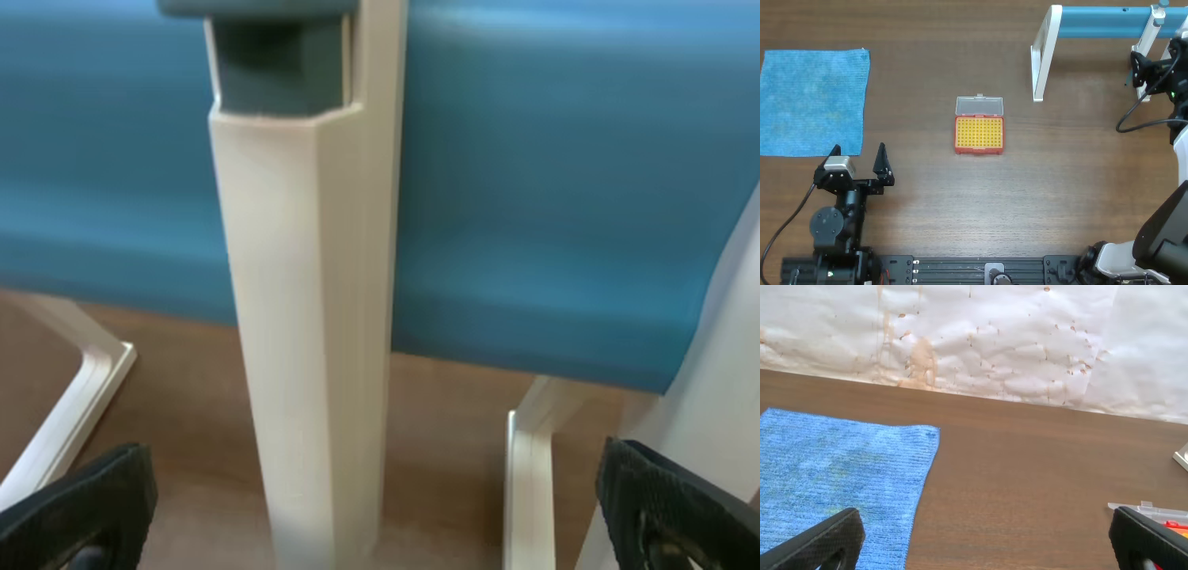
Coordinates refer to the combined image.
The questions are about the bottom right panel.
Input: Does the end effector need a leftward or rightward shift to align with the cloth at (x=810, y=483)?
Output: Going by the photo, left.
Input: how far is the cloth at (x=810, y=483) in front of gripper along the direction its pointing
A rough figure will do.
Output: 7 in from the fingertips.
